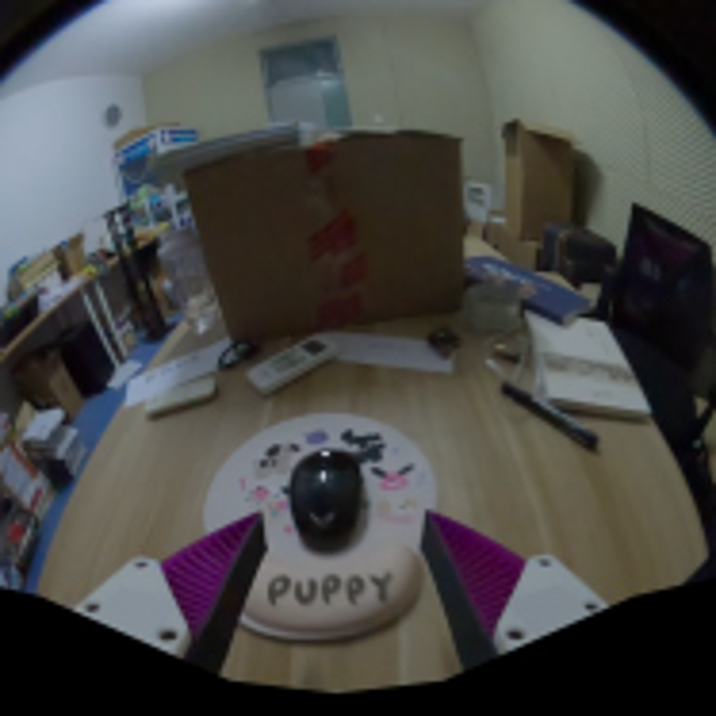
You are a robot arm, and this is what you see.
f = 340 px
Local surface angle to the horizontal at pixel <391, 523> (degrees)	1
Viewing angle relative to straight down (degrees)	56
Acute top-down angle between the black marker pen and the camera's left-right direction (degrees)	52
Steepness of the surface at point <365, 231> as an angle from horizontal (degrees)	90
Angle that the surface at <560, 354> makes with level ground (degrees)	1
